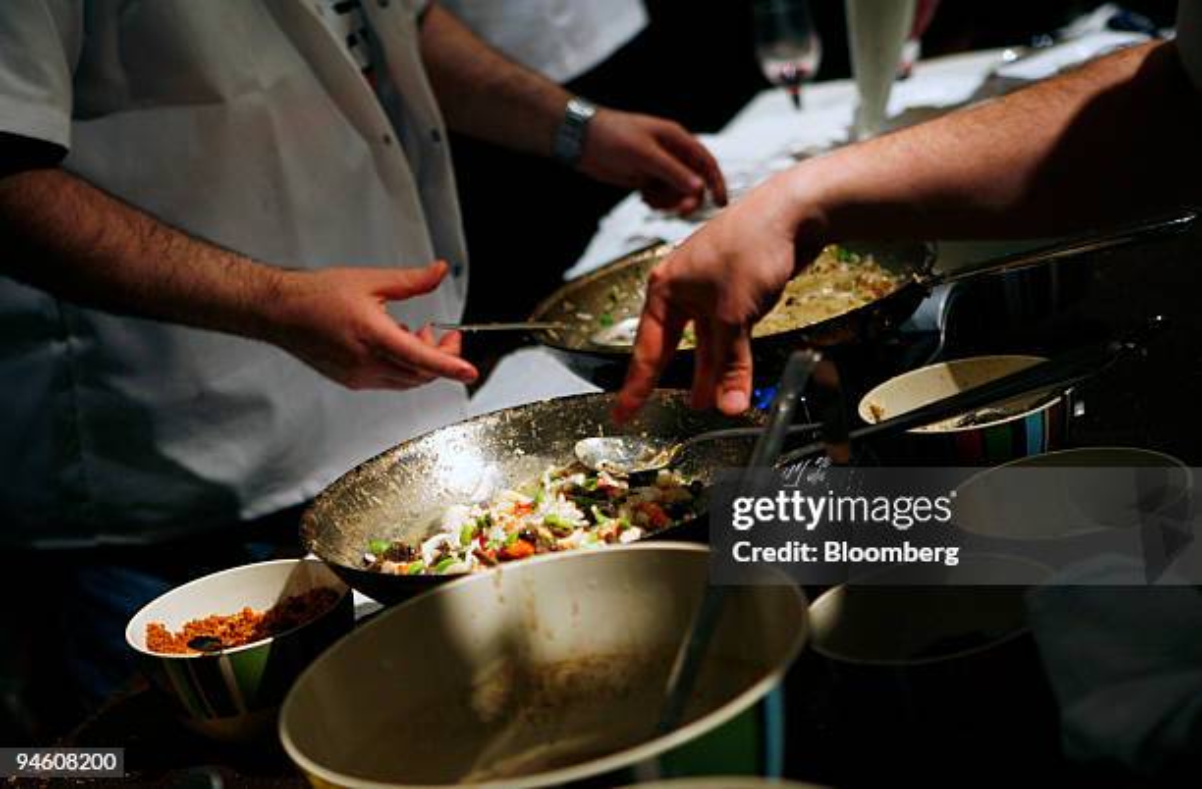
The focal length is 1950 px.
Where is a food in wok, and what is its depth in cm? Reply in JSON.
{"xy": [545, 523], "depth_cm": 122.9}
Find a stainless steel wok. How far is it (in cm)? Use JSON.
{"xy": [486, 470], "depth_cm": 133.5}
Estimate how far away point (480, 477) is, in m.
1.329
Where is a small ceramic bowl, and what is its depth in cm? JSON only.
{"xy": [244, 668], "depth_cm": 112.8}
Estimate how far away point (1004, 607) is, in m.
1.016
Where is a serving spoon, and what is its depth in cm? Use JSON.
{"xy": [656, 448], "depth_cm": 130.2}
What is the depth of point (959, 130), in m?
1.233
